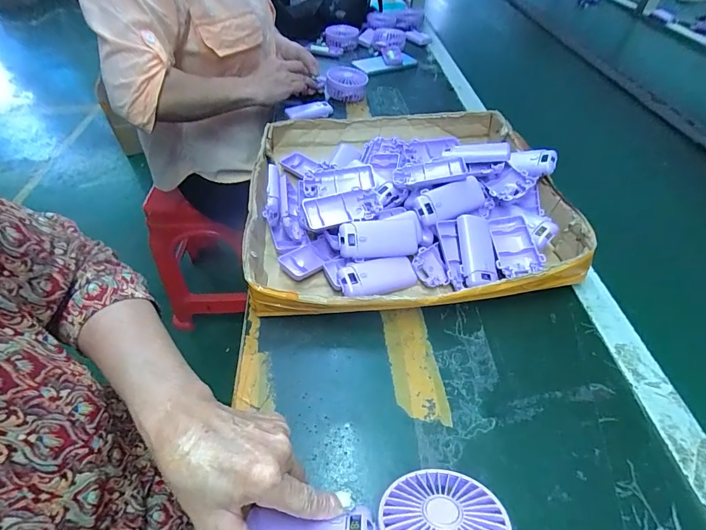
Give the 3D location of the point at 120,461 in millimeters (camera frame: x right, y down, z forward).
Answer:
(-170, 144, 276)

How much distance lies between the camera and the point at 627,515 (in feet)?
1.015

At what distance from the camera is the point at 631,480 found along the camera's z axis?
1.068ft

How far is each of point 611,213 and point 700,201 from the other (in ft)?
0.588

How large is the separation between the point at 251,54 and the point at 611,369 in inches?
32.42

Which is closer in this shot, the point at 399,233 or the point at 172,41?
the point at 399,233

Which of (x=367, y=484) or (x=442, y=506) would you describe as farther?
(x=367, y=484)

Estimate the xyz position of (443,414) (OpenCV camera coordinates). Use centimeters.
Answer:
(8.7, 14.4, 36.1)

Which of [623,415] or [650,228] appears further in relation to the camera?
[650,228]

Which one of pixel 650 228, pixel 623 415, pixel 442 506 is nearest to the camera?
pixel 442 506

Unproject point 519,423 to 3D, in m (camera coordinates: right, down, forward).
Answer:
(0.158, 0.150, 0.356)

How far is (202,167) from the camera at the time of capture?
0.831 metres

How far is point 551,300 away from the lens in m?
0.460

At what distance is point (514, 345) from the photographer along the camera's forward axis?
412mm

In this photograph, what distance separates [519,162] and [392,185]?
0.200 m

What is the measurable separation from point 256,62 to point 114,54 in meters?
0.320

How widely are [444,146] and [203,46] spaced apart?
19.08 inches

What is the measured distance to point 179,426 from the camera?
0.248 metres

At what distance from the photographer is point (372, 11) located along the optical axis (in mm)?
1184

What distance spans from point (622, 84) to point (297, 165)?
0.933 meters

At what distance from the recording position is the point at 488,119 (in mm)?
639

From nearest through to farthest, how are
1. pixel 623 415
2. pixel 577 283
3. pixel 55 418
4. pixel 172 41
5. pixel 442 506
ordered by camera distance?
pixel 55 418
pixel 442 506
pixel 623 415
pixel 577 283
pixel 172 41

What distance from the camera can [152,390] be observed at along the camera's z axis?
0.864 ft
